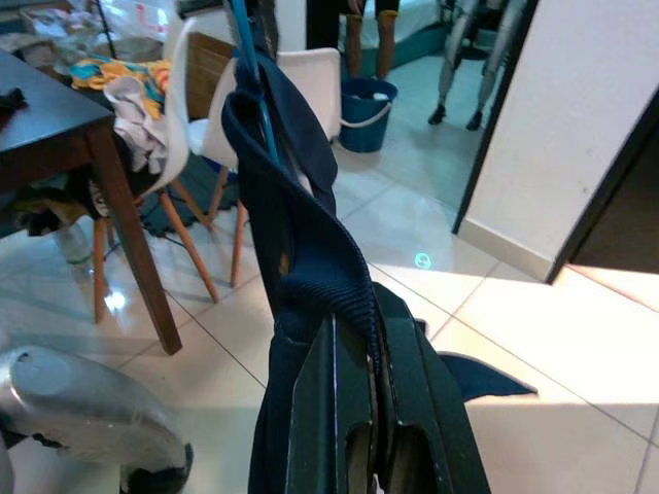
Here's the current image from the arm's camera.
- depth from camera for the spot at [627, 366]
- ~1.025 m
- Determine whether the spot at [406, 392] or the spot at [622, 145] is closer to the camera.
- the spot at [406, 392]
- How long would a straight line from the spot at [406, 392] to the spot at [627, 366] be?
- ~1.233 m
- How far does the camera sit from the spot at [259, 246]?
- ~0.145 m
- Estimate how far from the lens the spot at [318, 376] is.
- ~0.076 m
